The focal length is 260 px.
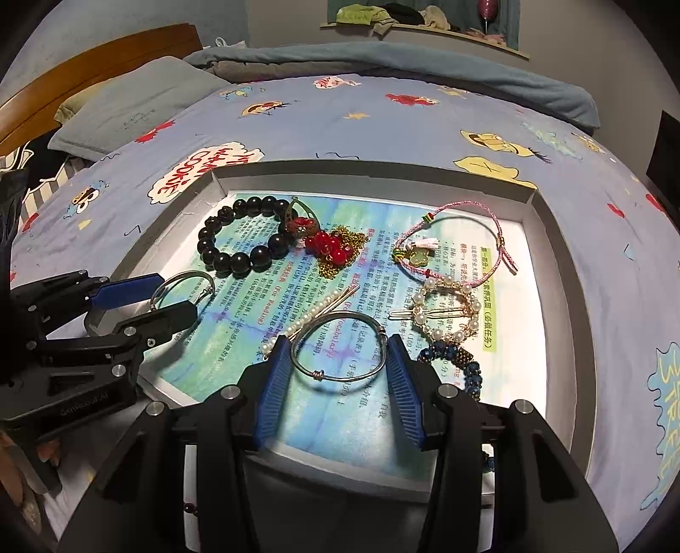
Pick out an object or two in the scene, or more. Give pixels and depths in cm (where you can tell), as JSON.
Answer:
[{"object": "red bead charm", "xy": [324, 247], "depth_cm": 16.6}, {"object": "grey pillow", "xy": [127, 106]}, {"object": "shallow grey tray", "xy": [565, 272]}, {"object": "dark blue bead bracelet", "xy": [458, 362]}, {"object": "pink cord bracelet", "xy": [458, 238]}, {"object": "black bead bracelet", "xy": [238, 247]}]

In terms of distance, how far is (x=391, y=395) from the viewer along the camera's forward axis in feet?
0.367

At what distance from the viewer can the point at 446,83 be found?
0.685 meters

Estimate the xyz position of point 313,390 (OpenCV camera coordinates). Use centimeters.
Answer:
(-1.1, 5.4, 11.7)

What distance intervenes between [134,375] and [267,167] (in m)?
0.194

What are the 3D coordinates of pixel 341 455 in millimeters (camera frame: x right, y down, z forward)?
(2, 76, 94)

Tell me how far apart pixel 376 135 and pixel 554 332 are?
0.316 meters

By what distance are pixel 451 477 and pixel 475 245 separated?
0.520 ft

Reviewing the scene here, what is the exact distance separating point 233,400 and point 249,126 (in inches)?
18.44

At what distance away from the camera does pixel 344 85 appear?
0.607 meters

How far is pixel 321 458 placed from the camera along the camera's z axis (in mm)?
93

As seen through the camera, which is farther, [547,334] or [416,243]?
[416,243]

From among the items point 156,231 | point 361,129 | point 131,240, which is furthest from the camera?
point 361,129

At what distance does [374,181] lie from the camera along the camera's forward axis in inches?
7.63

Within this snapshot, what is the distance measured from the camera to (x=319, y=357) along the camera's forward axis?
0.129 metres

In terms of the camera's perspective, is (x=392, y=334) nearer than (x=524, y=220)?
Yes

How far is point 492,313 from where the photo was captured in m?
0.131

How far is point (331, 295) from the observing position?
6.03 inches
